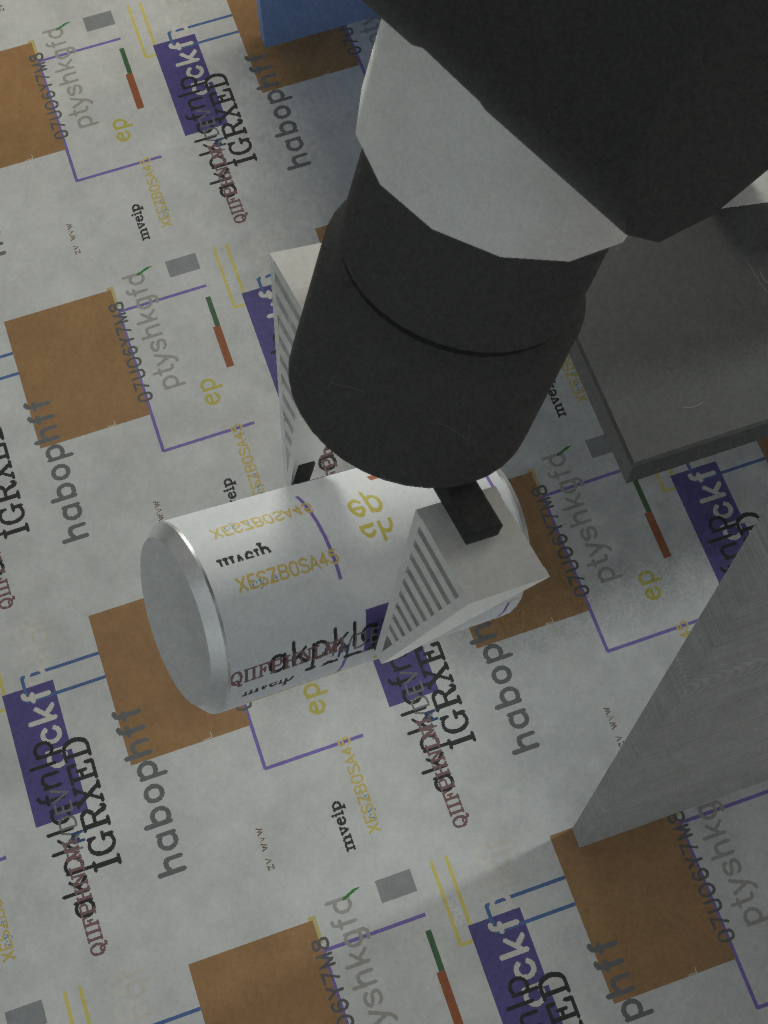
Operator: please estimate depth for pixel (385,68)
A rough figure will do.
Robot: 332 mm
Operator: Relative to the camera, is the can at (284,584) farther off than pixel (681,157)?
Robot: yes
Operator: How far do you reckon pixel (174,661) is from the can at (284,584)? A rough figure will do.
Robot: 56 mm
